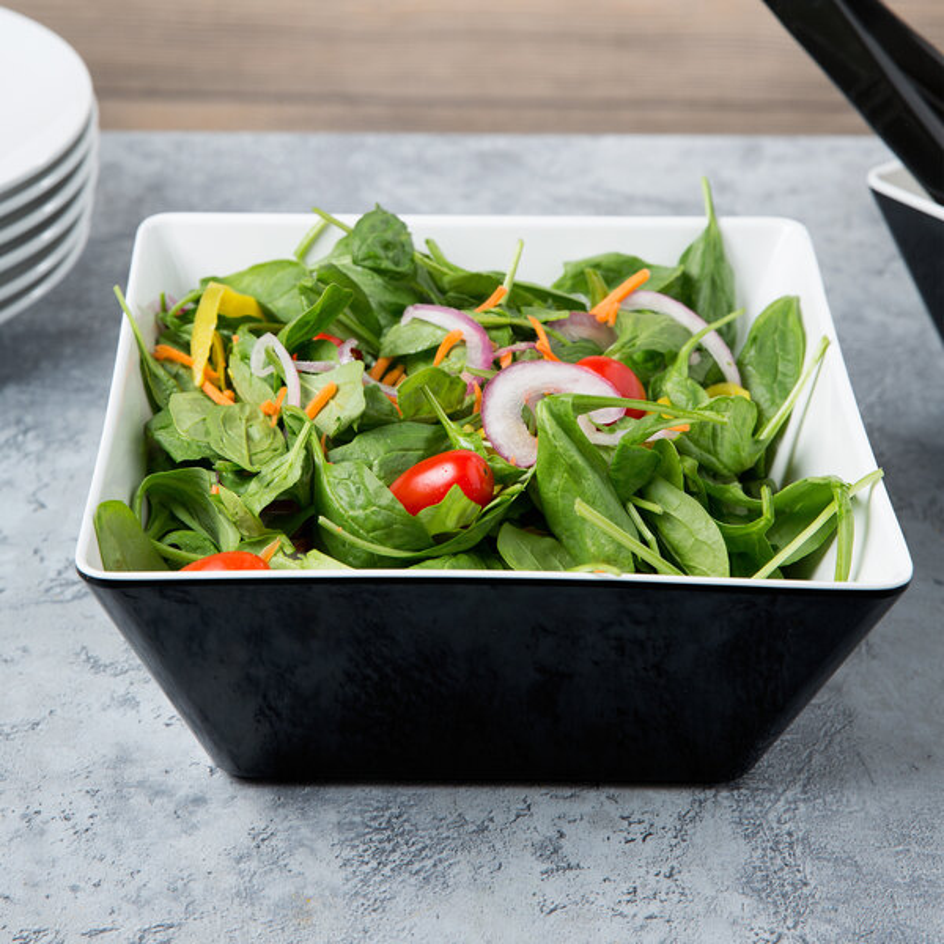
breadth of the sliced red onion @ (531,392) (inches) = 1.7
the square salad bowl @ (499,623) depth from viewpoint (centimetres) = 51.9
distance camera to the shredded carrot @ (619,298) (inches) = 25.6
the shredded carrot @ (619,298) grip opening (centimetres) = 0.5
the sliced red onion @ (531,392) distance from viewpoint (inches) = 23.4
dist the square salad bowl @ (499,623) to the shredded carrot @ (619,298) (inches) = 6.9
